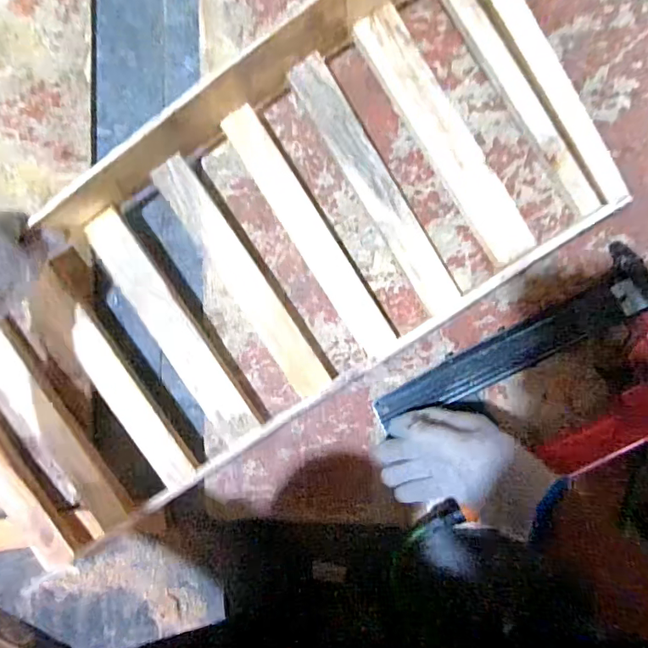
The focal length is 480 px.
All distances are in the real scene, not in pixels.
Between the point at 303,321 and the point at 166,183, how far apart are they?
0.646 ft

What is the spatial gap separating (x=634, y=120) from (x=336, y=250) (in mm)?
332

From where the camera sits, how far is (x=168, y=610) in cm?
54.1

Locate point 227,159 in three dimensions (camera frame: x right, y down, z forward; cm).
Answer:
(-10.3, -17.1, 54.7)

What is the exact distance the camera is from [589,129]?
45.2 cm

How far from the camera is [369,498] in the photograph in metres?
0.518

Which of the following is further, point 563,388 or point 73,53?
point 73,53

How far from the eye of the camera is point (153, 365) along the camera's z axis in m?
0.565

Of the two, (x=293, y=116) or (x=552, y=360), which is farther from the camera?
(x=293, y=116)

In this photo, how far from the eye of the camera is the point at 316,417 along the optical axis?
0.526 metres

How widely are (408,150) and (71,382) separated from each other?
1.473 feet

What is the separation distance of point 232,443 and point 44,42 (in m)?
0.479

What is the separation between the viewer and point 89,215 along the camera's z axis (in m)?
0.522

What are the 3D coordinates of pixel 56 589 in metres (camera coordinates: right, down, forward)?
(-0.326, 0.326, 0.554)

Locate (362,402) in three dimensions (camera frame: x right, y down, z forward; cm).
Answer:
(4.3, 9.0, 52.4)

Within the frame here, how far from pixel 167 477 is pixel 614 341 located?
1.565 feet

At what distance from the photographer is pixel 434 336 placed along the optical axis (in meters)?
0.523

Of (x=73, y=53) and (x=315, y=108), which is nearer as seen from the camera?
(x=315, y=108)

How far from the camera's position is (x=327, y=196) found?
21.21 inches

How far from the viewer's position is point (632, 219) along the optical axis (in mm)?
516

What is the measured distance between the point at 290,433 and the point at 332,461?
2.23 inches
